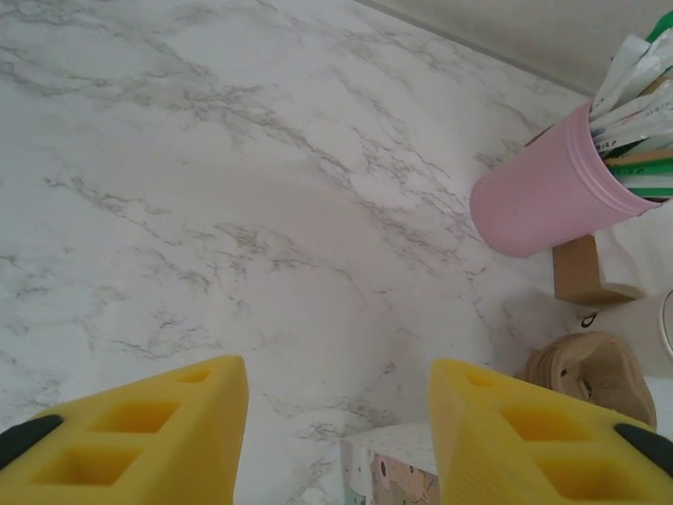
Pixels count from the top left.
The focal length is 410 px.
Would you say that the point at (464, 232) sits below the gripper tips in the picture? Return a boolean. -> false
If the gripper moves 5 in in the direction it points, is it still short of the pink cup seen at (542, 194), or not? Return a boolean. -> true
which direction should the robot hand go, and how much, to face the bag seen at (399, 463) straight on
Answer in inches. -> right: 1.4 in / down: 6.3 in
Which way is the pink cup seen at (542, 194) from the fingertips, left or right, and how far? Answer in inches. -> right: 7.2 in
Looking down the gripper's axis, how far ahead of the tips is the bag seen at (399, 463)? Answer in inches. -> ~3.4 in
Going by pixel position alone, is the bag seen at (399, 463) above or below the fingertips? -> below
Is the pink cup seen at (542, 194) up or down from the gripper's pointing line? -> down
